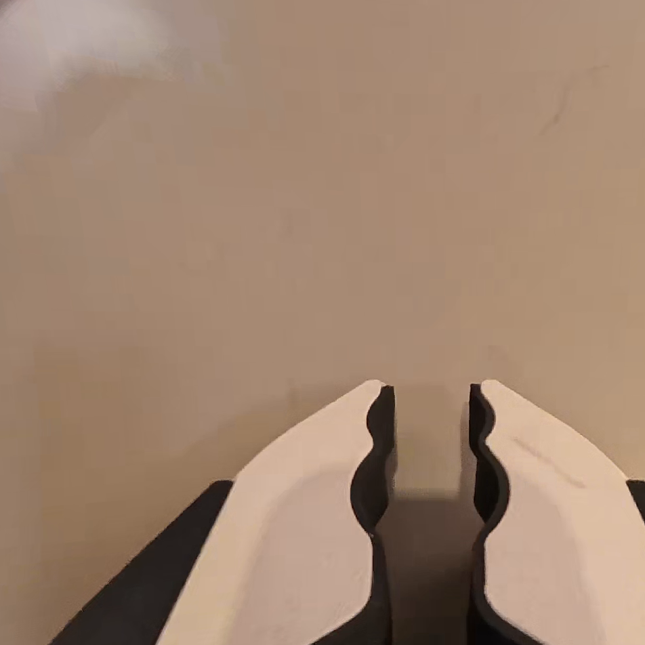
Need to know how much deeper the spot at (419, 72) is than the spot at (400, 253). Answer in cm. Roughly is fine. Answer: 3 cm.
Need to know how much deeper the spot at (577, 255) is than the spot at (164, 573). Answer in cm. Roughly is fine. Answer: 8 cm.
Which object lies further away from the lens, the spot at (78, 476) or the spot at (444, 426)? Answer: The spot at (78, 476).
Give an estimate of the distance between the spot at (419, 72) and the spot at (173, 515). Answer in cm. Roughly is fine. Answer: 18 cm.
